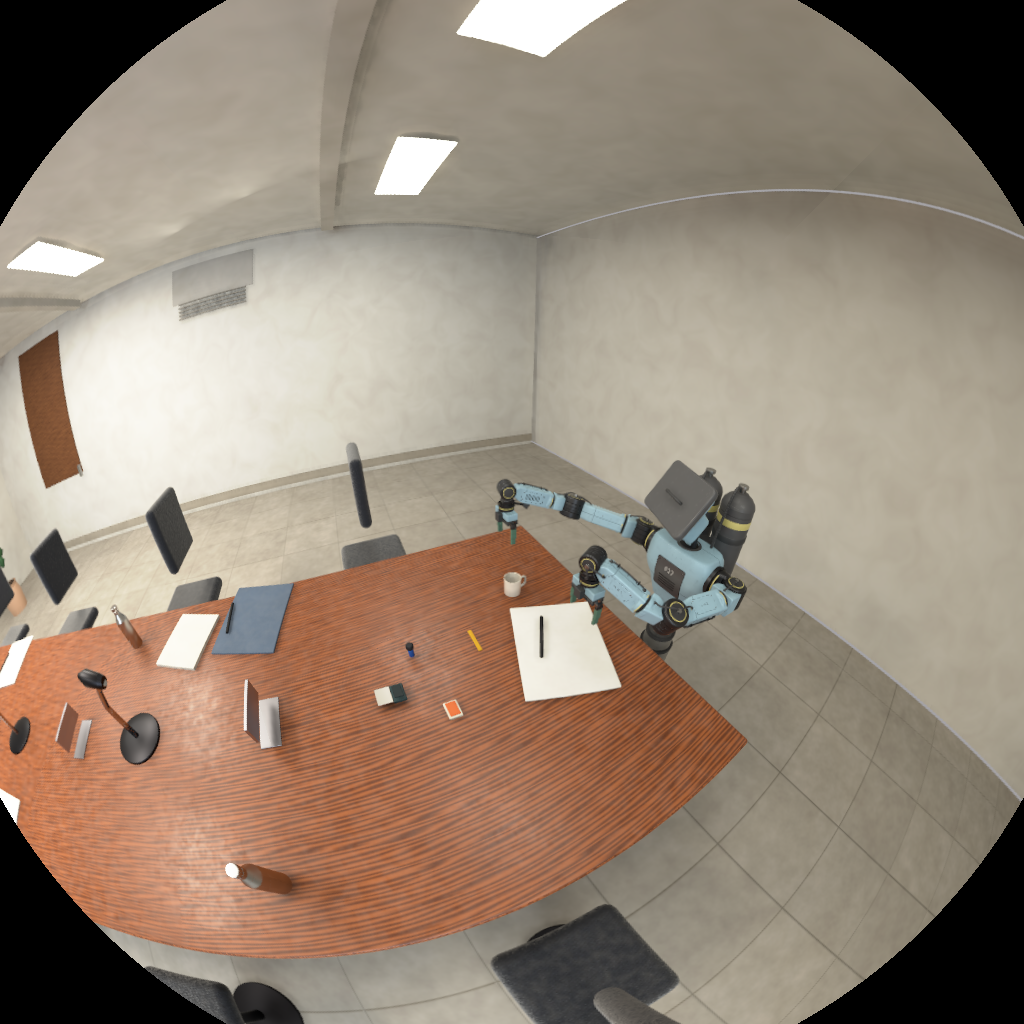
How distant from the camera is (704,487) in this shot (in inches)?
39.55

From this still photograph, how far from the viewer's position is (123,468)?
2.80 metres

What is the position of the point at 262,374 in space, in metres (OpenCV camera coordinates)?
(-3.237, -1.784, 3.546)

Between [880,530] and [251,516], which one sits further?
[251,516]

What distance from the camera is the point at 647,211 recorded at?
2688mm

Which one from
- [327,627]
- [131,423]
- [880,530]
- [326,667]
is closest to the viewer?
[326,667]

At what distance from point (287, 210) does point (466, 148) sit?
82.57 inches

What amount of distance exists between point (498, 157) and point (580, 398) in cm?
331.0

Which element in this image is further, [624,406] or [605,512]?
[624,406]

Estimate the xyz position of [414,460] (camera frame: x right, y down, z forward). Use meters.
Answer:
(-1.475, -0.779, 5.171)

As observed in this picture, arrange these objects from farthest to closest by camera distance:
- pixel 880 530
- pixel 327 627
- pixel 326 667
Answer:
pixel 880 530, pixel 327 627, pixel 326 667

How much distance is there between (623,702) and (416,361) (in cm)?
473.7

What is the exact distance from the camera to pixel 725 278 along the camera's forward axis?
231.1 centimetres

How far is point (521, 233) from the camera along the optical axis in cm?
420.8

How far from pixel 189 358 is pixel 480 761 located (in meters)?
5.29

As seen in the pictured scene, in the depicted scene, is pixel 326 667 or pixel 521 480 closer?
pixel 326 667

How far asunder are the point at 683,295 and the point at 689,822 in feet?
13.61

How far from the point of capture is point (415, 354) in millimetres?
4459

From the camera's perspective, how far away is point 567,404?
16.407 ft

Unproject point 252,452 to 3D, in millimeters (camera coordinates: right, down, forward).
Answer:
(-3560, -816, 3894)

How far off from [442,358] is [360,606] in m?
4.13

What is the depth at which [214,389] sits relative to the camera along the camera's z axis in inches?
128.38

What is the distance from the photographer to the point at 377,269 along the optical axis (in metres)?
3.65
